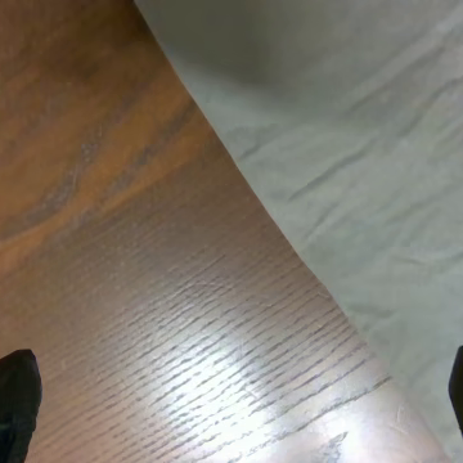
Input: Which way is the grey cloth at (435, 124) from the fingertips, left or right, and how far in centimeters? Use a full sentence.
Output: Lining my fingers up with the grey cloth takes a sideways move of 8.8 cm to the right.
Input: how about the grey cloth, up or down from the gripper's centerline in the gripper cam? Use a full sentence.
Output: The gripper, to aim squarely at the grey cloth, must move in the image up.
